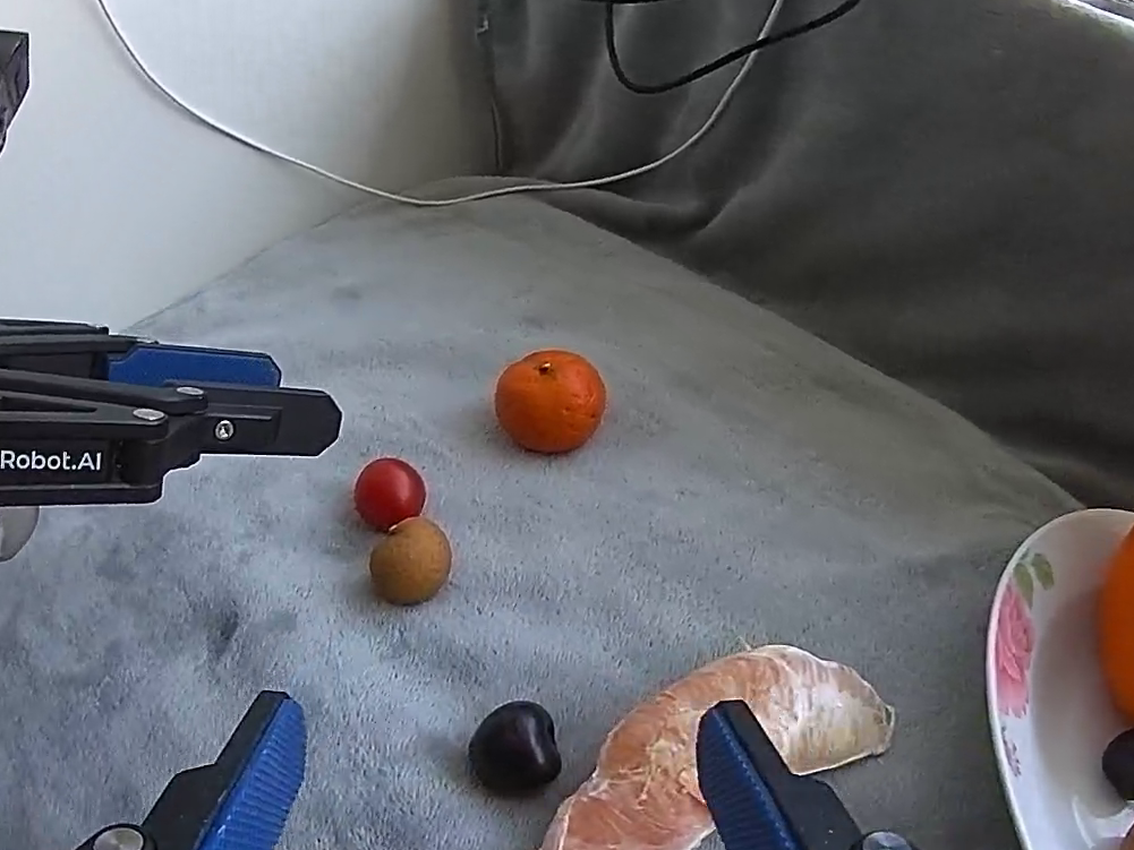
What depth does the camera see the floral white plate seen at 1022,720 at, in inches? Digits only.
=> 6
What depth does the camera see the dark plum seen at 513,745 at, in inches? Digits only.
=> 7
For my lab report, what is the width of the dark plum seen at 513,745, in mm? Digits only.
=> 24
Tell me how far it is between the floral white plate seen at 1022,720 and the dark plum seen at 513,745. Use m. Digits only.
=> 0.15
